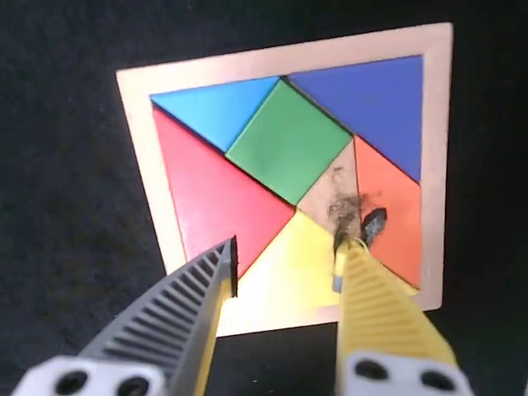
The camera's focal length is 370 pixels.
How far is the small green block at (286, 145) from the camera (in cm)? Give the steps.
Actual size ≈ 3.6 cm
Endpoints: (259, 181), (316, 108)
Size in the image = sqrt((316 - 259)^2 + (181 - 108)^2) = 93 px
Depth = focal length * actual size / size in the image = 370 * 3.6 / 93 = 14.3 cm
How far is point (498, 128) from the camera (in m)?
0.146
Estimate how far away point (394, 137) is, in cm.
14.4
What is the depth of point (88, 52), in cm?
13.9
